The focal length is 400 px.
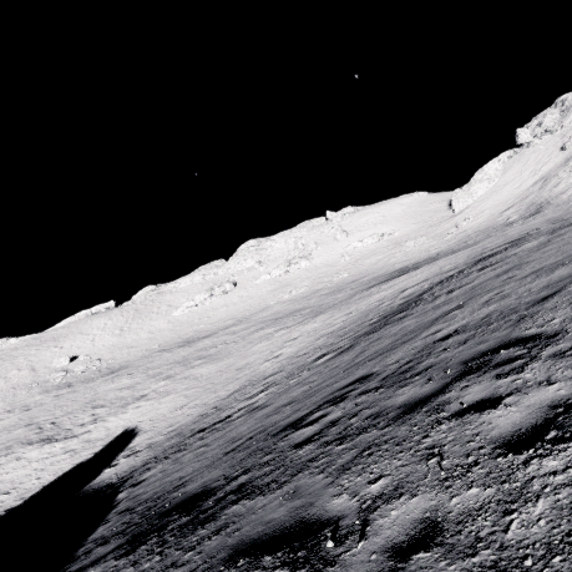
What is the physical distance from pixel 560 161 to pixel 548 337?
62285mm

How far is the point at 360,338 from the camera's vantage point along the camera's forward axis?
1778 centimetres

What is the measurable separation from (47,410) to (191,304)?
32387 mm

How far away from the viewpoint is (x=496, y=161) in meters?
70.7

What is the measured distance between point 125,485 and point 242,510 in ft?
46.9

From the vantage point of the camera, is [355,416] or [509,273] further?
[509,273]

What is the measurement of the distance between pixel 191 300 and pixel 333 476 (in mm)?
73558

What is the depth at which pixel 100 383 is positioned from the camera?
167 feet

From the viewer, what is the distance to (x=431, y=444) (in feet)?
13.7

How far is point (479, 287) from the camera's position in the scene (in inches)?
528

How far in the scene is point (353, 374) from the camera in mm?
10877

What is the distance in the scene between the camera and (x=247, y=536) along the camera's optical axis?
14.6ft

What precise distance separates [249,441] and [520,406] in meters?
7.42

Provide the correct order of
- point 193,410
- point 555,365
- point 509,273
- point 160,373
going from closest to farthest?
point 555,365 < point 509,273 < point 193,410 < point 160,373

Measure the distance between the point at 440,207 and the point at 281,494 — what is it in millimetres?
78725

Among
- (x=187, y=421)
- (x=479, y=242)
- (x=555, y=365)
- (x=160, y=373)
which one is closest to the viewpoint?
(x=555, y=365)

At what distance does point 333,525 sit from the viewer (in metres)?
3.69

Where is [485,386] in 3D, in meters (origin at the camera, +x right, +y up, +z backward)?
(2.48, -1.24, -4.87)

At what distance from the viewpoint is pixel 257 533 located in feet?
14.3

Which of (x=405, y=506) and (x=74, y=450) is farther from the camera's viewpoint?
(x=74, y=450)

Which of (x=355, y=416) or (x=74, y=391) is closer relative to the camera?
(x=355, y=416)

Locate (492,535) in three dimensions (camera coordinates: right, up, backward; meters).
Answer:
(1.34, -1.59, -2.63)

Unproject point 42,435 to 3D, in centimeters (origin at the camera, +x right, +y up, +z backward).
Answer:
(-2062, -1260, -3812)
